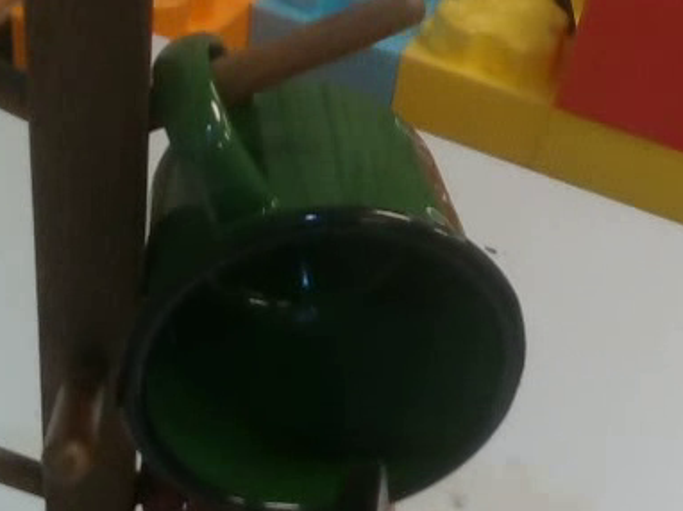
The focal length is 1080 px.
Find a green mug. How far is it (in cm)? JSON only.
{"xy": [324, 329], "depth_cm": 31.0}
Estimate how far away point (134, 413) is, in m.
0.236
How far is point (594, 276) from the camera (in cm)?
66.0
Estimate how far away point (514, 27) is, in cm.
102.8
